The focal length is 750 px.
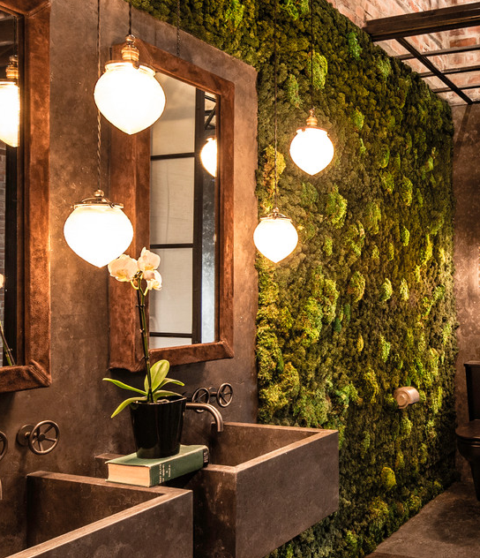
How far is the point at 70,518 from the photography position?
192 cm

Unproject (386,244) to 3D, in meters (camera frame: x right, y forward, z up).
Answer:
(0.85, 4.34, 0.20)

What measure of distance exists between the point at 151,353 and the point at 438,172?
3.50 metres

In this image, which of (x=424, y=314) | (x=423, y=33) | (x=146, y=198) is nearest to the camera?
(x=146, y=198)

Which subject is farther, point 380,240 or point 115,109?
point 380,240

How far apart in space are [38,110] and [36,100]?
27 millimetres

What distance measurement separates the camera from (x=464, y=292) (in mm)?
5539

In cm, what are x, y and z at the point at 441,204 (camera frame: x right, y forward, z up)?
(143, 530, 53)

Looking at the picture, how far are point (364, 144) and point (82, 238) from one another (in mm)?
2486

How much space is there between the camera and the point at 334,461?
104 inches

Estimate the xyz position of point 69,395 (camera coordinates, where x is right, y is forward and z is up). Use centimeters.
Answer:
(-48, 212, -33)

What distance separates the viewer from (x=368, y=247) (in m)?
4.10

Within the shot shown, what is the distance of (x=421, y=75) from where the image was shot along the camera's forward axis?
193 inches

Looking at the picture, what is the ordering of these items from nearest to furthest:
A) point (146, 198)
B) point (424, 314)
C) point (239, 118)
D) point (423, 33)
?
point (146, 198), point (239, 118), point (423, 33), point (424, 314)

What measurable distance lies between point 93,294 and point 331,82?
197 centimetres

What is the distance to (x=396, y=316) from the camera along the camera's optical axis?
4.44 m

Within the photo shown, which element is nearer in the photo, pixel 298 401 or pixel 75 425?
pixel 75 425

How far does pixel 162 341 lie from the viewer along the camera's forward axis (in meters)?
2.43

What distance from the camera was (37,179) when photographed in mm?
1948

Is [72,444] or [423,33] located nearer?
[72,444]

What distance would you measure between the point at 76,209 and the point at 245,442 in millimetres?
1183

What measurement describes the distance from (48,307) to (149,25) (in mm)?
1032

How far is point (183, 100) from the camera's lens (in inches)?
101
